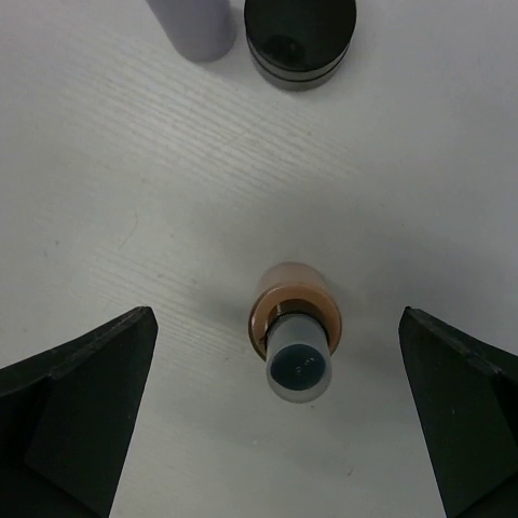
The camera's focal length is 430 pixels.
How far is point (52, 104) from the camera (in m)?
0.201
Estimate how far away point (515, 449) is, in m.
0.074
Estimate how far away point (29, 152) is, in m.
0.204
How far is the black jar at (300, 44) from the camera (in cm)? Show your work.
Physical size ≈ 4.0 cm
Endpoints: (248, 44), (350, 44)
Size in the image = 350 - 248 = 102 px
Depth = focal length × physical size / size in the image = 430 × 4.0 / 102 = 16.9 cm
